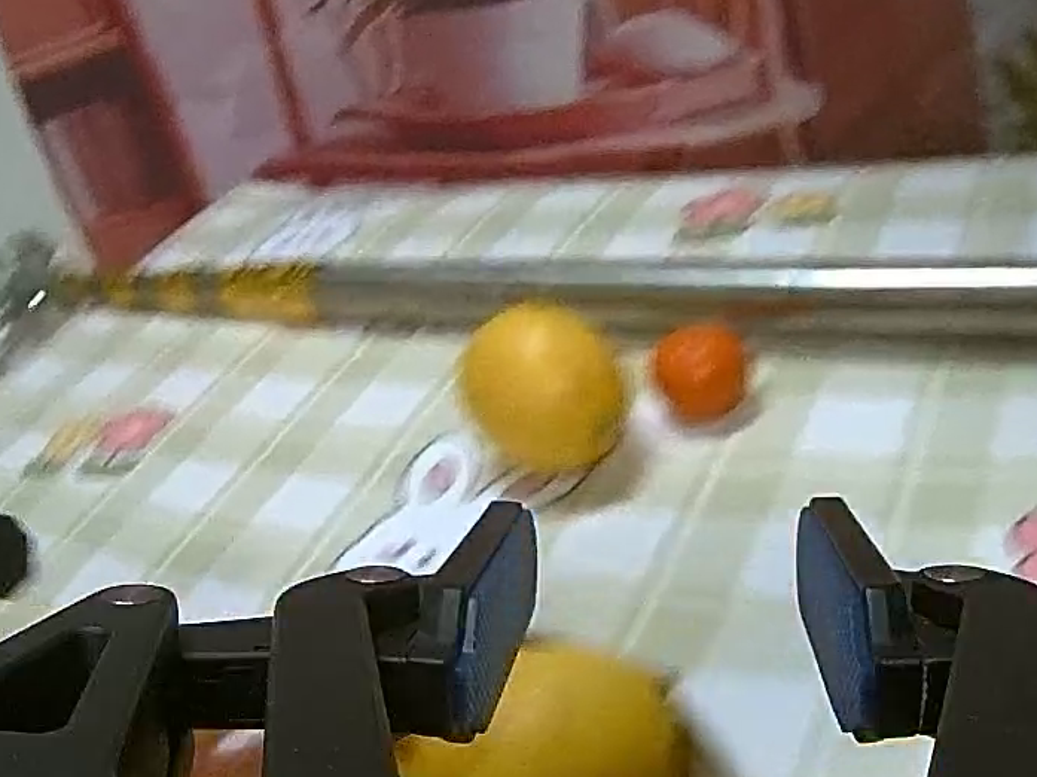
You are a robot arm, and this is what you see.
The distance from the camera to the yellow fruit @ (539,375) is 14.2 in.
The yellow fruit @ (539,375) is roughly 2.4 in across.
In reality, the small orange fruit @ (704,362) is 1.3 in wide.
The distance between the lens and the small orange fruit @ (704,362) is 15.1 in.
